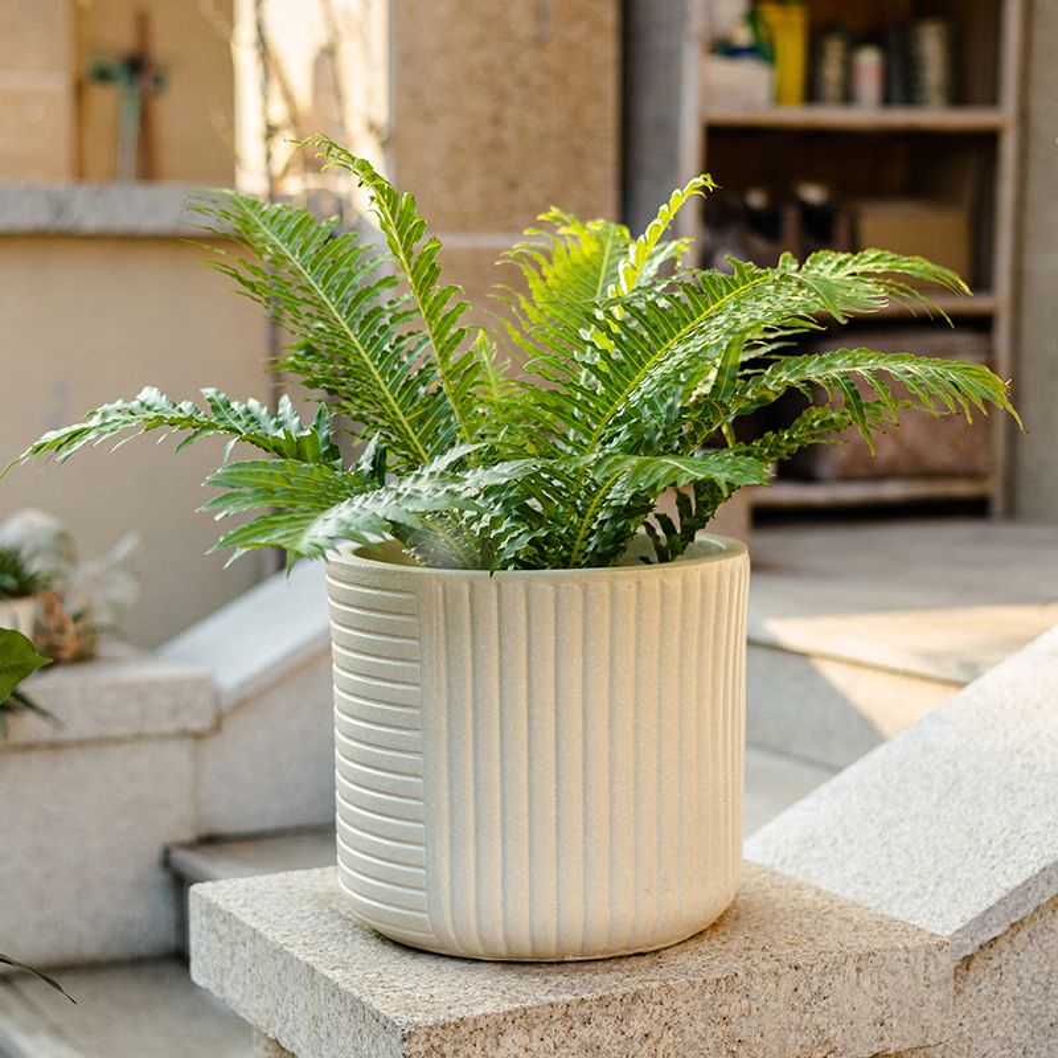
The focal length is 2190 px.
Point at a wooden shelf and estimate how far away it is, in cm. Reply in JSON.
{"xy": [864, 119], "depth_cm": 355.9}
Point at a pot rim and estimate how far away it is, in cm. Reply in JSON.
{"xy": [410, 565], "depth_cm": 137.4}
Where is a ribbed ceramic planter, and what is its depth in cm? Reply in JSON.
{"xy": [538, 753], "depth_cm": 129.3}
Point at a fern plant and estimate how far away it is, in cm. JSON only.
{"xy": [552, 417], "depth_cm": 134.5}
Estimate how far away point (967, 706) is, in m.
1.690
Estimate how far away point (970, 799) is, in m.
1.568
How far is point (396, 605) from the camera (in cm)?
130.8
